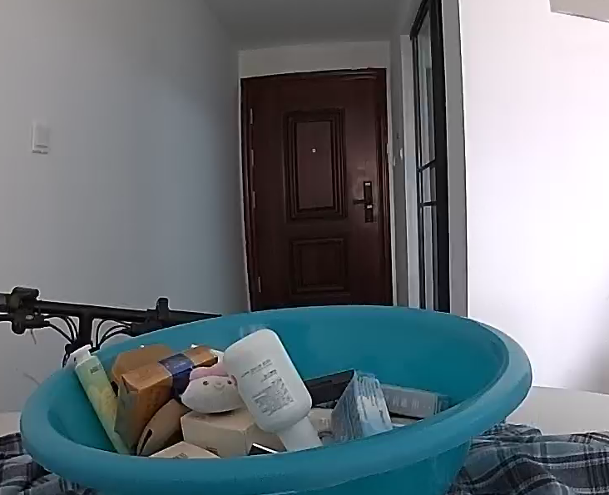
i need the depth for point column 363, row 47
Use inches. 166.9 in
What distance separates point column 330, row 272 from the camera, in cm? 435.4 cm
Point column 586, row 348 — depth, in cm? 151.7 cm
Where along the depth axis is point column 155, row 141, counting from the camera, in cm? 240.6 cm
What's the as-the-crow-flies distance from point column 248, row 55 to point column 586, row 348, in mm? 3770 mm
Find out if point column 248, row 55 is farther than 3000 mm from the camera yes
